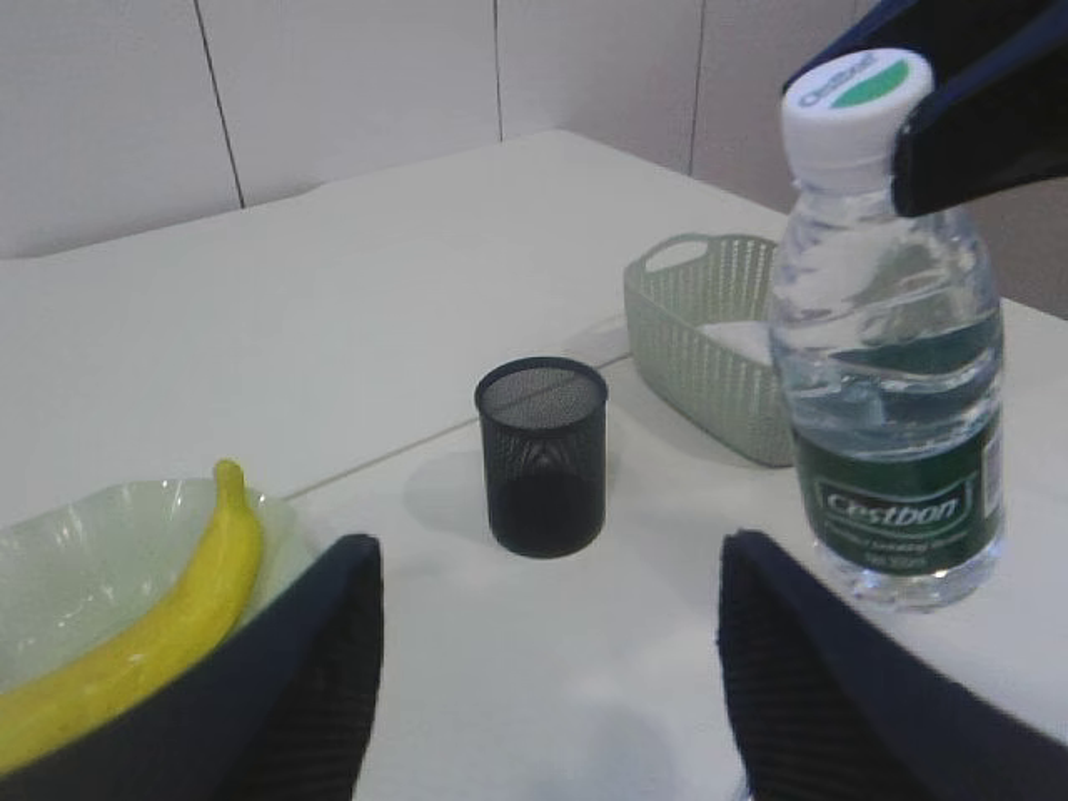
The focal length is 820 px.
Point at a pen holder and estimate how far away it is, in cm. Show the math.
Position in the image: (541, 454)
Edges: (541, 356), (541, 558)
Span in the image = 558 - 356 = 202 px
True span ≈ 13.0 cm
Distance from the camera = focal length * true span / span in the image = 820 * 13.0 / 202 = 52.8 cm
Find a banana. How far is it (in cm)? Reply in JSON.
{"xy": [159, 626], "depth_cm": 44.7}
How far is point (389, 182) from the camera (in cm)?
110.4
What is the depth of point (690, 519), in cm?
55.5
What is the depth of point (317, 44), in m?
1.01
